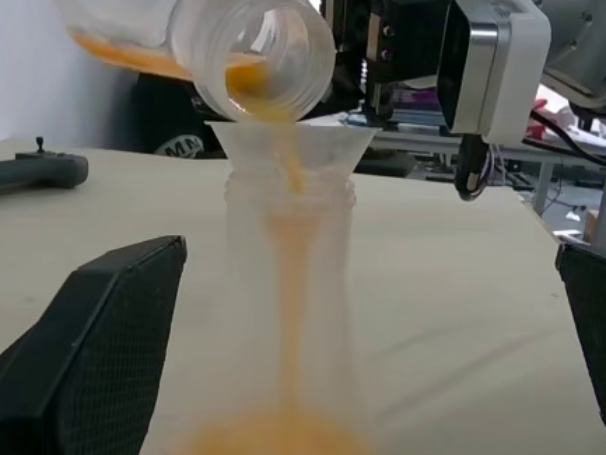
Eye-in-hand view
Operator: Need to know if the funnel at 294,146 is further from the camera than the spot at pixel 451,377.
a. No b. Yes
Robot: a
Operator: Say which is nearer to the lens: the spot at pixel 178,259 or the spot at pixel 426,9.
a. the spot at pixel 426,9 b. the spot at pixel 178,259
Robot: b
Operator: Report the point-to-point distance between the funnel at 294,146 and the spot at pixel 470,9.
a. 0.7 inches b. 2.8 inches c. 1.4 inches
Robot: b
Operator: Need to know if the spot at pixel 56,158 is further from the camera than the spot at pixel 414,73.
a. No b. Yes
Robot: b
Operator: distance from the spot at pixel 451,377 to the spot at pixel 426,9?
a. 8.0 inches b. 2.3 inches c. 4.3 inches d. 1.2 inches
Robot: a
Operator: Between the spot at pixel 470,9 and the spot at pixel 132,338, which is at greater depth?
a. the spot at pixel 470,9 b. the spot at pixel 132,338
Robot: a
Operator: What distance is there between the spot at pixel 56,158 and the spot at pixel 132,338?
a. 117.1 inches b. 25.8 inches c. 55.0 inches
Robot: b
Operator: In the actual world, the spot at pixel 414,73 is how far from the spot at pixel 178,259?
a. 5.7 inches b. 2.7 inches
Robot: a
